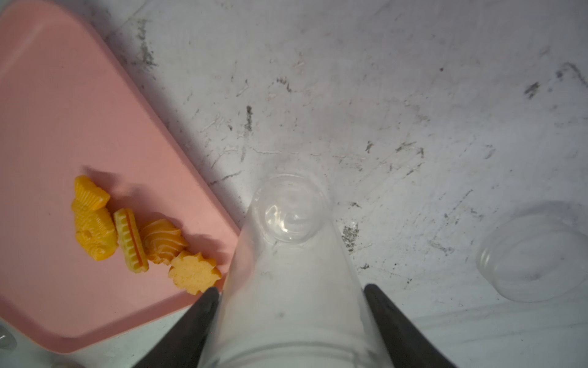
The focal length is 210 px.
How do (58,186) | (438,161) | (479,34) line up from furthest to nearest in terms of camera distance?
(58,186) → (438,161) → (479,34)

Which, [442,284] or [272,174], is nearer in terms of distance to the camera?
[272,174]

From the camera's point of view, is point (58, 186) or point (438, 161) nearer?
point (438, 161)

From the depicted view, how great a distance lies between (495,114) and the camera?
0.423ft

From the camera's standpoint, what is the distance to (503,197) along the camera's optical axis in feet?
0.49

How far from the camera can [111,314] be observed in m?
0.23

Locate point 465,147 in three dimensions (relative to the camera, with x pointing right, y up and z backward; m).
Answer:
(0.117, 0.020, -0.138)

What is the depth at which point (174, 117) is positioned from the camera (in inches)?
5.69

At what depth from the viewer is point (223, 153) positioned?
0.15 m

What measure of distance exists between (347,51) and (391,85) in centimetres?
3.3

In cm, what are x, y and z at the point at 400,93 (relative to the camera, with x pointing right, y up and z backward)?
(6.9, 5.0, -12.9)

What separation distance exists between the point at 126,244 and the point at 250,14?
0.17m

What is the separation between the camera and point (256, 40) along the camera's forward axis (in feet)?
0.41

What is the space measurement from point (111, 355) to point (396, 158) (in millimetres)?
398

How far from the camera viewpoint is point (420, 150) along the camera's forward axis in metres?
0.14

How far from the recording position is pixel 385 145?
0.14m

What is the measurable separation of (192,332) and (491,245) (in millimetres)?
215
